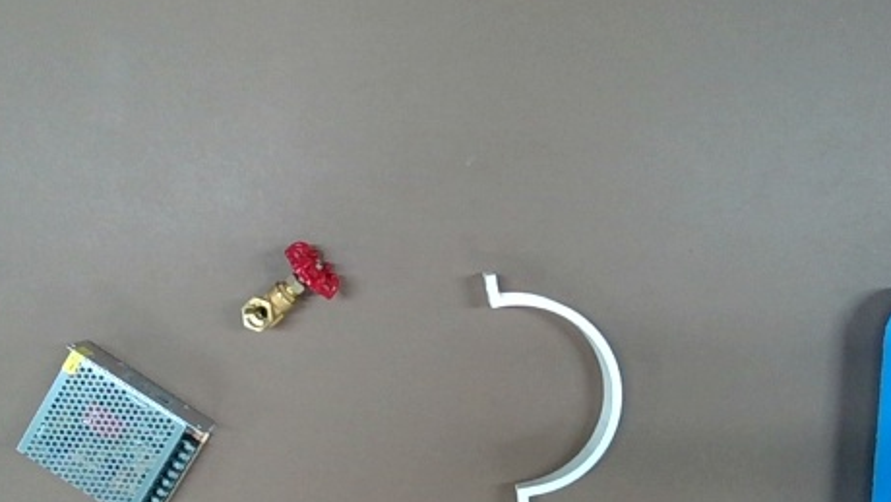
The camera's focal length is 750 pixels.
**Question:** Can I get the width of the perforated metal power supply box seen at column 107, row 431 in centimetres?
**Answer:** 12.7

